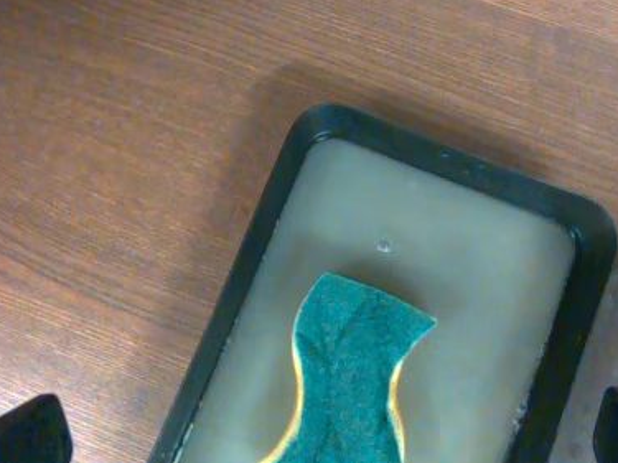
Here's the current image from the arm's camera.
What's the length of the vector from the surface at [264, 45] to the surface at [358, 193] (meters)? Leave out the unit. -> 0.118
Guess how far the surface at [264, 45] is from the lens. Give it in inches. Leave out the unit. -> 13.9
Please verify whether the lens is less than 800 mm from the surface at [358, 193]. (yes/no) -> Yes
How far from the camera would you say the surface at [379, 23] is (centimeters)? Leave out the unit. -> 35.1
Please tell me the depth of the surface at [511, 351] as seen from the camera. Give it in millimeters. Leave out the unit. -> 305
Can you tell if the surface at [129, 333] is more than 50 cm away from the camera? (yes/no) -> No
